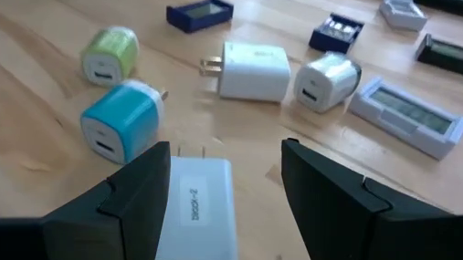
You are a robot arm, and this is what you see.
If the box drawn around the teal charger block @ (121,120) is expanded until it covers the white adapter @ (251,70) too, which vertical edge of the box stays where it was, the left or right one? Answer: left
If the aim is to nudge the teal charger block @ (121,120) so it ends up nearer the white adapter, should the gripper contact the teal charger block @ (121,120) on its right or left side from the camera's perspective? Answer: left
